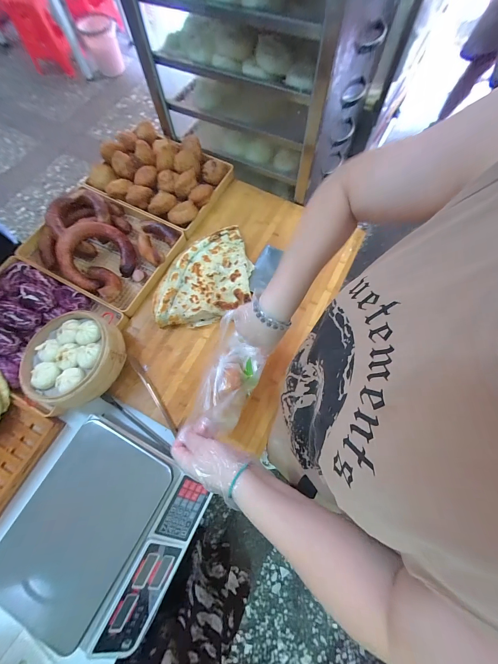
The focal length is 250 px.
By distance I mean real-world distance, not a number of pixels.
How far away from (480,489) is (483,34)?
2224 millimetres

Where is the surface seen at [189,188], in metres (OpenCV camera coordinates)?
(-0.184, -0.442, 0.773)

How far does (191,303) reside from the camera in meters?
0.666

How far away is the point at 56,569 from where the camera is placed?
1.568ft

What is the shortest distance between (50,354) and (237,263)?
1.669ft

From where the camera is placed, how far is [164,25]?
64.1 cm

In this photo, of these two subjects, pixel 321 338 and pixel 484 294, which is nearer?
pixel 484 294

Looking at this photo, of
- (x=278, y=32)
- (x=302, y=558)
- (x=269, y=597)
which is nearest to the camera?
(x=302, y=558)

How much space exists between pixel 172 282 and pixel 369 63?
0.828 metres

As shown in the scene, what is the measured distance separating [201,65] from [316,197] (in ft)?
2.045

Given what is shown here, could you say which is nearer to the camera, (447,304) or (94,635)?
(447,304)

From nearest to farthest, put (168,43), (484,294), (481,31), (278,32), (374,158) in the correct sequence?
(484,294), (374,158), (278,32), (168,43), (481,31)

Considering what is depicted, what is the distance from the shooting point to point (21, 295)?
0.630m

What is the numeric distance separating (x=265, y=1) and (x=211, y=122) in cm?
28.2

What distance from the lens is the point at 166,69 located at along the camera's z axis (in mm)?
704

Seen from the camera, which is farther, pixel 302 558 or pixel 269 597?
pixel 269 597

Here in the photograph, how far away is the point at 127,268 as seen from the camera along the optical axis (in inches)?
28.11

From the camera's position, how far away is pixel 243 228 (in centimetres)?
79.6

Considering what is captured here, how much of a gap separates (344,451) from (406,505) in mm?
56

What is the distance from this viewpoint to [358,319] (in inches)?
9.93

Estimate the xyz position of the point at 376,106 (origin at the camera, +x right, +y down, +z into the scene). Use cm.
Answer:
(48.9, -86.3, 96.0)

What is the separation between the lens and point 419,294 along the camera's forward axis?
0.664 ft

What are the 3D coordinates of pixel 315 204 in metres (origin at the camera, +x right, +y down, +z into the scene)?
(0.094, -0.179, 0.352)
